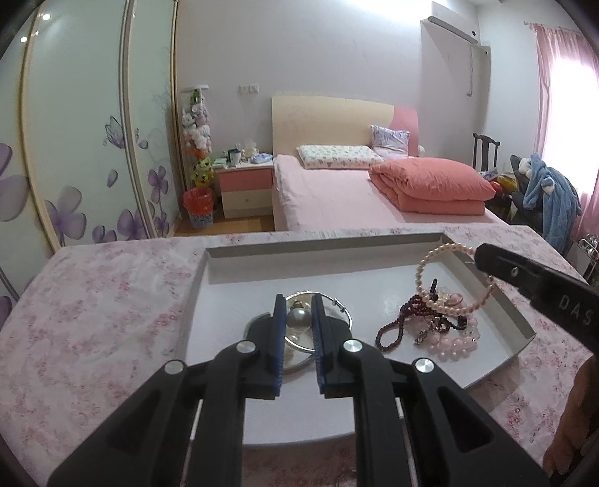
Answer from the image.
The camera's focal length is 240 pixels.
Who's closer to the camera, point [347, 118] or point [265, 425]? Tell me briefly.
Answer:
Point [265, 425] is in front.
Compare the depth of point [374, 330] and point [376, 187]. Which is farther? Tell me briefly.
Answer:
Point [376, 187] sits farther back.
Estimate the camera's range to point [442, 112]. Tell me briefly.
Answer:
Estimated at 1.989 m.
What depth does the camera see point [492, 268] at? Tell me briefly.
Answer:
It's about 0.114 m away.
How far is point [327, 383] from me, looking through this camera? Tell me briefly.
Answer:
Depth: 0.062 m.
Taking depth into account, what's the distance between point [265, 425] and point [347, 118]? Tell me briefly.
Answer:
Roughly 2.242 m.
